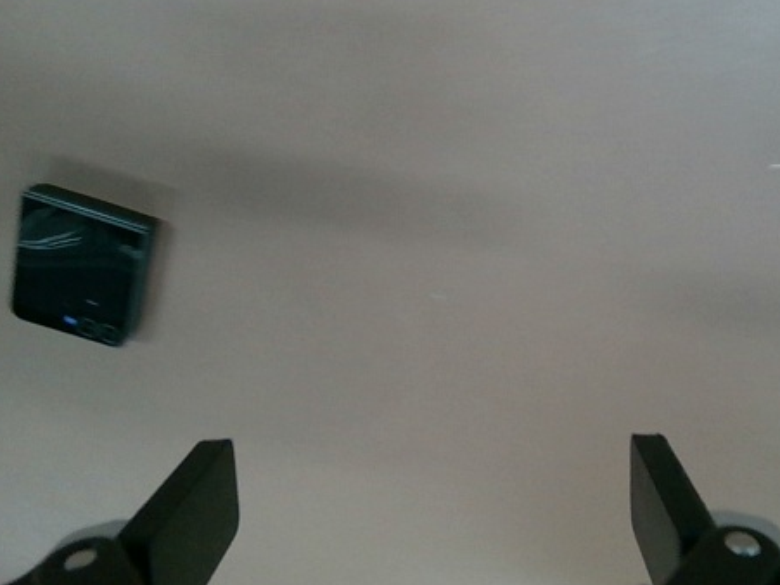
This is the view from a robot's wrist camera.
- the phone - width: 0.08m
